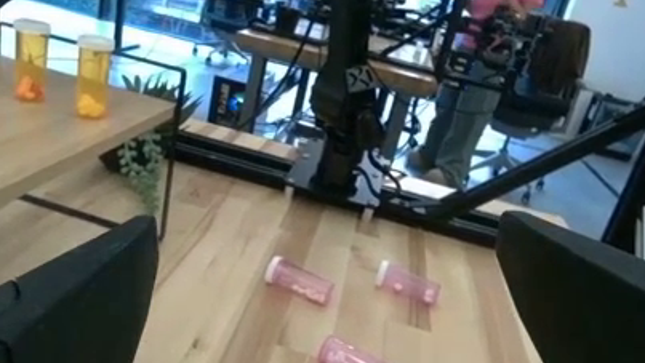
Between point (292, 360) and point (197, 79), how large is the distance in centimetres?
337.5

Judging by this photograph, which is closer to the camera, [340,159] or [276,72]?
[340,159]

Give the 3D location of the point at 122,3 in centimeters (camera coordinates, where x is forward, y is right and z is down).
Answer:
(417.5, -170.0, -150.4)

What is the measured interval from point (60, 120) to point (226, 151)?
38.7cm

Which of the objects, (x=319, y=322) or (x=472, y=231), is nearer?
(x=319, y=322)

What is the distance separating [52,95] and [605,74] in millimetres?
4525

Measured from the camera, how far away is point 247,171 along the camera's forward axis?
70.9 centimetres

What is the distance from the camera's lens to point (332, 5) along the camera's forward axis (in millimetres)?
607

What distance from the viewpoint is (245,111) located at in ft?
6.985

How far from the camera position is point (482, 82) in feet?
6.544

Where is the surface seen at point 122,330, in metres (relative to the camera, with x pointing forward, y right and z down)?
(0.087, -0.034, 0.025)

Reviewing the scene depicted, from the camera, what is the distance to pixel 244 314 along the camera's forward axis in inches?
17.86

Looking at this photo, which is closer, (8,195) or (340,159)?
(8,195)

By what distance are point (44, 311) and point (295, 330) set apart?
402 millimetres

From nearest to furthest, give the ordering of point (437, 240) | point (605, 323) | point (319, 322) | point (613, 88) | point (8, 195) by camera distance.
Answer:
1. point (605, 323)
2. point (8, 195)
3. point (319, 322)
4. point (437, 240)
5. point (613, 88)

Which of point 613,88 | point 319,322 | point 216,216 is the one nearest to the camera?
point 319,322

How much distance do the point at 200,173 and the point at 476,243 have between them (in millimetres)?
374

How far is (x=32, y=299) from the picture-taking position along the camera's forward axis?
0.067 m

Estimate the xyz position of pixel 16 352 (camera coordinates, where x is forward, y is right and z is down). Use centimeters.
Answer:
(5.9, -3.6, 2.0)

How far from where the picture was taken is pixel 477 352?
1.596 ft

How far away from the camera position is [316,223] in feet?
2.111

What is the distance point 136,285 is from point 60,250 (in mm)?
431

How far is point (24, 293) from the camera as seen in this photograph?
0.068 m
